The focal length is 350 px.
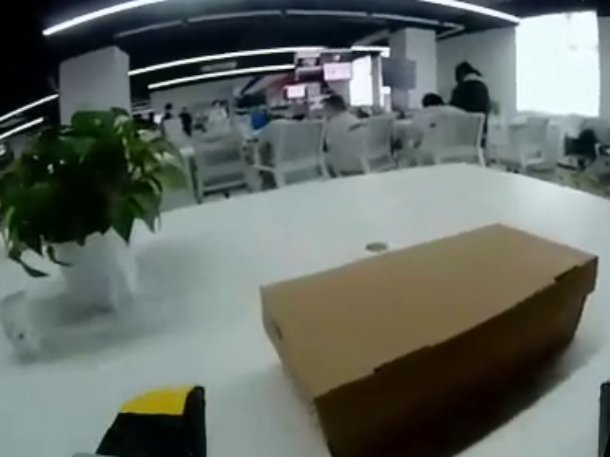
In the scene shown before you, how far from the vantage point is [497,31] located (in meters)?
4.855

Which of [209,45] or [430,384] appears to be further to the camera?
[209,45]

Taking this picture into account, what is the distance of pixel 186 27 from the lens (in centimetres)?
483.0

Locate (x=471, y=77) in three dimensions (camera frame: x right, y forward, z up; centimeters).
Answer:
(166.3, 312.2, 163.4)

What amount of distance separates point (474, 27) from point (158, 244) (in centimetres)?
675.8

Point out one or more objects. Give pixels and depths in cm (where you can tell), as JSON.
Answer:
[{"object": "potted plant", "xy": [79, 187]}, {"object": "shut brown cardboard shoe box", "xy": [432, 318], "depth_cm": 23.0}]

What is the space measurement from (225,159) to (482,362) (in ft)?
10.593

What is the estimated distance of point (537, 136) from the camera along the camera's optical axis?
3077 mm

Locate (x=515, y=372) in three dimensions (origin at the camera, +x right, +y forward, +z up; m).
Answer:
(0.185, 0.254, -0.134)

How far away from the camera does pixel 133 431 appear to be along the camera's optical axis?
78 mm

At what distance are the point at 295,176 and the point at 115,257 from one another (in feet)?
7.458

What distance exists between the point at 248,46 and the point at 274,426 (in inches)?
274.25

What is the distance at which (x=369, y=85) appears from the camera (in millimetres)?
5965

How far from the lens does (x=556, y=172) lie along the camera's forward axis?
3.436 m

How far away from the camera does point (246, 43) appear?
19.824 feet

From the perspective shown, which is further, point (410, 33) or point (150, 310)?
point (410, 33)

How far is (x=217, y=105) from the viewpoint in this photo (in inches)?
249.61
